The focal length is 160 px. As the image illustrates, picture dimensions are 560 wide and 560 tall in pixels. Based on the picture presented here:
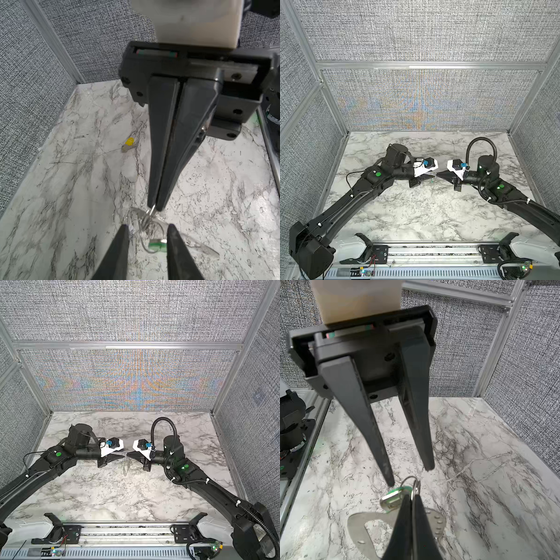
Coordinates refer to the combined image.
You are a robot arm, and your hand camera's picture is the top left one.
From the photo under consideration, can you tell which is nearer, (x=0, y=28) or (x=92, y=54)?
(x=0, y=28)

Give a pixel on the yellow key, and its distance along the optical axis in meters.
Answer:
(128, 143), 0.482 meters

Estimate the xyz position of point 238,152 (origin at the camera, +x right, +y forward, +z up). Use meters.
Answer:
(0.242, 0.374, -0.030)

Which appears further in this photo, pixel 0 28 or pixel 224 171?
pixel 0 28

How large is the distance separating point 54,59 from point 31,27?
0.389ft

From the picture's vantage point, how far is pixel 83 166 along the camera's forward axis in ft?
1.595

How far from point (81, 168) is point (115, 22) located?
0.502 m

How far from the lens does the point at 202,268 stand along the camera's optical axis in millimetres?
278

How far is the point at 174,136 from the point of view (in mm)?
96

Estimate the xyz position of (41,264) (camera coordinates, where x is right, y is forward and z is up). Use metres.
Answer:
(-0.228, 0.363, -0.270)

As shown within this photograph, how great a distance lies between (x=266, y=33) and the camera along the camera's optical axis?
0.524 metres

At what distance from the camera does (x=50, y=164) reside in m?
0.528

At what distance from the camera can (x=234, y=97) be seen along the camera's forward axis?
0.353 feet

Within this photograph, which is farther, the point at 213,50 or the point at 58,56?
the point at 58,56

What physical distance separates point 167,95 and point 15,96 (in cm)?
64.6

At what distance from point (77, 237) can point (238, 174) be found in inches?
15.83

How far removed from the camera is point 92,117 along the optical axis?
1.968ft

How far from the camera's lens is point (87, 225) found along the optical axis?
1.255 feet

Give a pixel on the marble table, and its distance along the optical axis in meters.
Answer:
[60,206], 0.433 meters
